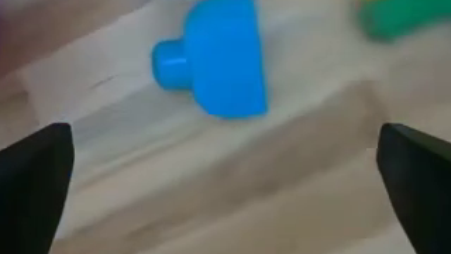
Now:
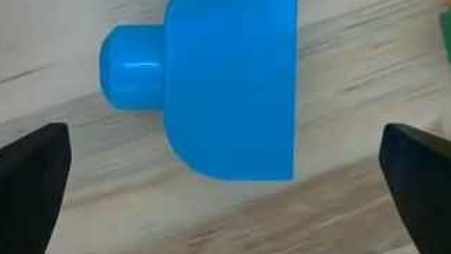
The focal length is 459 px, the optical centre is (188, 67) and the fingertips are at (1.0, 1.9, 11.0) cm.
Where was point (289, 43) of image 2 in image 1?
[256, 37]
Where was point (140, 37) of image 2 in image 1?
[173, 46]
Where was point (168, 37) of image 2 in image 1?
[187, 43]
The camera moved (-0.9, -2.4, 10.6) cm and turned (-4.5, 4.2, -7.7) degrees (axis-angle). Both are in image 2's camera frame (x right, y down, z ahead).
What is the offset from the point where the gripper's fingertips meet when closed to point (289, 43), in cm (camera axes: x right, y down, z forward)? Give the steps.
Same point in image 1: (256, 37)
Lens distortion: small
With the camera's turn undone = (256, 37) rotated by (4.5, -4.2, 7.7) degrees = (228, 8)
Parallax in x = 228 - 289 = -61 px
Pixels from centre = 228 - 188 = 40 px
Depth = (focal length × move right - pixels from centre × move ahead) / parallax = (459 × (-0.9) - 40 × 10.6) / (-61) = (-413.1 - 424) / (-61) = -837.1 / (-61) = 13.7 cm
Right of the camera = (x - centre x) × depth / focal length = (289 - 188) × 13.7 / 459 = 3.0 cm
Down from the camera = (y - centre y) × depth / focal length = (43 - 67) × 13.7 / 459 = -0.7 cm
Offset = (right, down, depth) - fingertips = (3.0, -0.7, 13.7) - (1.0, 1.9, 11.0) = (2.0, -2.6, 2.7) cm
Would closing now pinch that exact spot? no
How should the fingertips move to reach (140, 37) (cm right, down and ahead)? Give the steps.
Same point in image 1: (173, 46)
Lens distortion: small
With the camera's turn undone = (173, 46) rotated by (4.5, -4.2, 7.7) degrees = (144, 5)
Parallax in y = 5 - 37 = -32 px
Pixels from centre = 5 - 67 = -62 px
Depth = (focal length × move down - pixels from centre × move ahead) / parallax = (459 × (-2.4) - (-62) × 10.6) / (-32) = (-1101.6 - (-657.2)) / (-32) = -444.4 / (-32) = 13.9 cm
Right of the camera = (x - centre x) × depth / focal length = (140 - 188) × 13.9 / 459 = -1.5 cm
Down from the camera = (y - centre y) × depth / focal length = (37 - 67) × 13.9 / 459 = -0.9 cm
Offset = (right, down, depth) - fingertips = (-1.5, -0.9, 13.9) - (1.0, 1.9, 11.0) = (-2.5, -2.8, 2.9) cm
Would closing now pinch that exact spot? no
